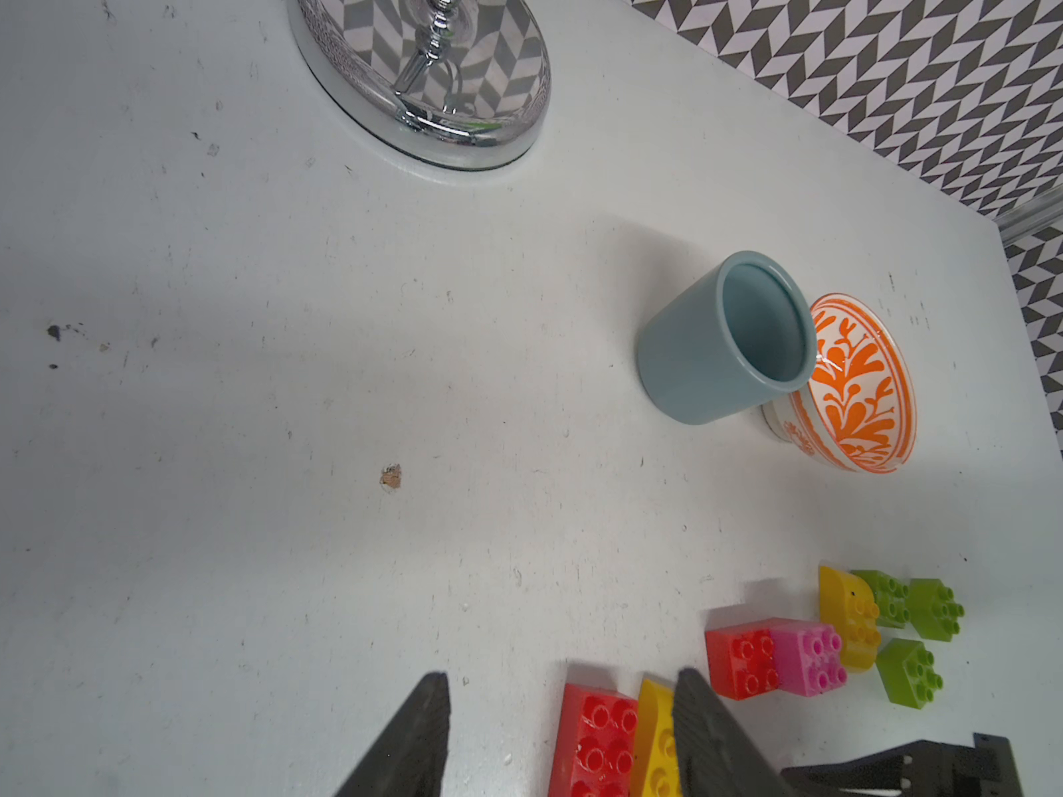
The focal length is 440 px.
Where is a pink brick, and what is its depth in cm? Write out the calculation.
Location: (808, 643)
Opposite edges: (775, 661), (839, 650)
Span in the image = √((839 - 775)² + (661 - 650)²) = 65 px
Physical span ≈ 3.7 cm
Depth = focal length × physical span / span in the image = 440 × 3.7 / 65 = 25.0 cm
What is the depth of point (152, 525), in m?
0.170
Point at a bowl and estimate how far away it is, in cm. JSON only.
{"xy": [848, 419], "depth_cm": 33.7}
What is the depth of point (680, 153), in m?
0.364
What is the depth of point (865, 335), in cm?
32.5
